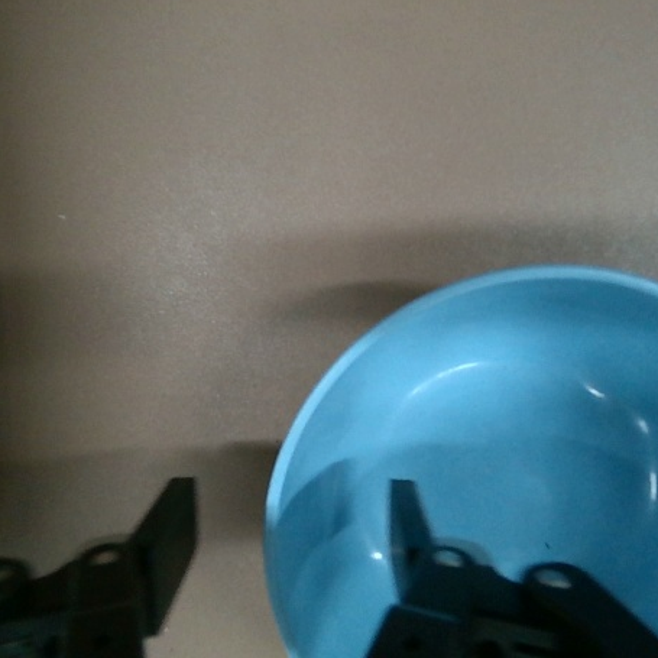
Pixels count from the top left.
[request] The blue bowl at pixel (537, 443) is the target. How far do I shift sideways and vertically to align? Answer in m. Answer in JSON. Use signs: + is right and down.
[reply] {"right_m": 0.075, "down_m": -0.023}
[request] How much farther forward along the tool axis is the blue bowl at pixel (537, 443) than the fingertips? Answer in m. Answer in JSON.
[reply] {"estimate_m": 0.007}
